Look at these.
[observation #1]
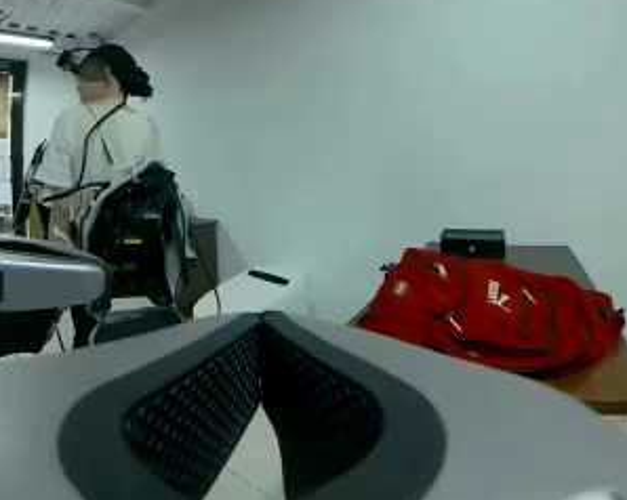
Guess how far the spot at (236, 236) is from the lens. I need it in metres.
~2.1 m.

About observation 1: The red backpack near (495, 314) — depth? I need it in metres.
~0.6 m.

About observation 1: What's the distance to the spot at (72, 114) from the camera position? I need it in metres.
~0.7 m.

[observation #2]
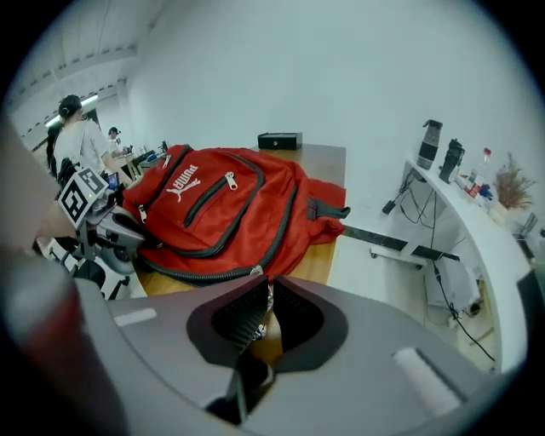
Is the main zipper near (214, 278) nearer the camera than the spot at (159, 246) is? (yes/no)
Yes.

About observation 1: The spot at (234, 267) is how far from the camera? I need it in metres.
~2.2 m.

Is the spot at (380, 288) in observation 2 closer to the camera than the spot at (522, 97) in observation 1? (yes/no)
Yes.

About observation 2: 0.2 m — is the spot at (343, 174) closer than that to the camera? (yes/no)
No.

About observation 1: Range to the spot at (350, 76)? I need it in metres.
~1.4 m.

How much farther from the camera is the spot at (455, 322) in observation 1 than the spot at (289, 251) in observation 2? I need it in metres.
0.4 m.

